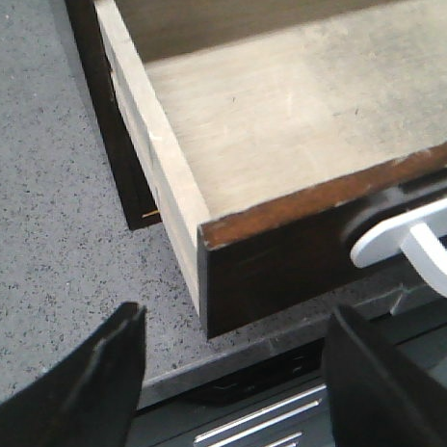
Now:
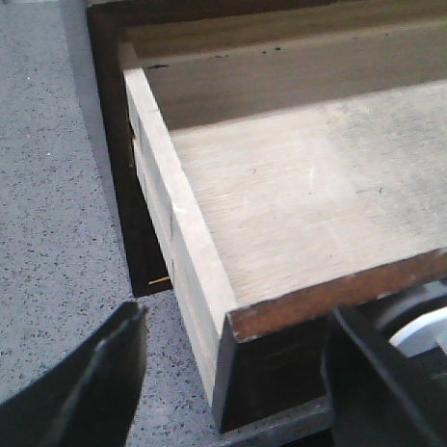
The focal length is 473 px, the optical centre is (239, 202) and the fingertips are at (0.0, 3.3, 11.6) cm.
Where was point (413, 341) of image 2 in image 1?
[375, 246]
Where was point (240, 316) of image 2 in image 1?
[210, 228]
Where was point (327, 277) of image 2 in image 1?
[290, 191]
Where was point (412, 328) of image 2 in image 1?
[373, 235]
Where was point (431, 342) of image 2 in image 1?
[393, 248]
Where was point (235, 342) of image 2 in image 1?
[206, 250]
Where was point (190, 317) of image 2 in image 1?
[175, 239]
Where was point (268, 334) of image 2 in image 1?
[236, 242]
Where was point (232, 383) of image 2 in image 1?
[210, 288]
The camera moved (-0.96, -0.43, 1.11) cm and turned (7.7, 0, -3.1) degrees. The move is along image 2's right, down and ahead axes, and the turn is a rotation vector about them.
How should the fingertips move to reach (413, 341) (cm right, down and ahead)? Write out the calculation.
Match in image 1: (375, 246)
Lens distortion: small
With the camera's turn undone = (375, 246) rotated by (-7.7, 0, 3.1) degrees = (374, 319)
Shift in x = 374 − 413 = -39 px
Pixels from centre = 374 − 239 = 135 px
Depth = (focal length × move right − pixels from centre × move ahead) ÷ shift = (473 × (-0.96) − 135 × 1.11) ÷ (-39) = (-454.08 − 149.85) ÷ (-39) = -603.93 ÷ (-39) = 15.5 cm
Right of the camera = (x − centre x) × depth ÷ focal length = (413 − 239) × 15.5 ÷ 473 = 5.7 cm
Down from the camera = (y − centre y) × depth ÷ focal length = (341 − 202) × 15.5 ÷ 473 = 4.6 cm
Offset = (right, down, depth) − fingertips = (5.7, 4.6, 15.5) − (0.0, 3.3, 11.6) = (5.7, 1.3, 3.9) cm
Between the fingers? no
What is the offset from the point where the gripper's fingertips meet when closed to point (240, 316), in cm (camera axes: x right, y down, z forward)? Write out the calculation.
Match in image 1: (210, 228)
Lens distortion: small
With the camera's turn undone = (210, 228) rotated by (-7.7, 0, 3.1) degrees = (206, 291)
Shift in x = 206 − 240 = -34 px
Pixels from centre = 206 − 239 = -33 px
Depth = (focal length × move right − pixels from centre × move ahead) ÷ shift = (473 × (-0.96) − (-33) × 1.11) ÷ (-34) = (-454.08 − (-36.63)) ÷ (-34) = -417.45 ÷ (-34) = 12.3 cm
Right of the camera = (x − centre x) × depth ÷ focal length = (240 − 239) × 12.3 ÷ 473 = 0.0 cm
Down from the camera = (y − centre y) × depth ÷ focal length = (316 − 202) × 12.3 ÷ 473 = 3.0 cm
Offset = (right, down, depth) − fingertips = (0.0, 3.0, 12.3) − (0.0, 3.3, 11.6) = (0.0, -0.3, 0.7) cm
Between the fingers? maybe
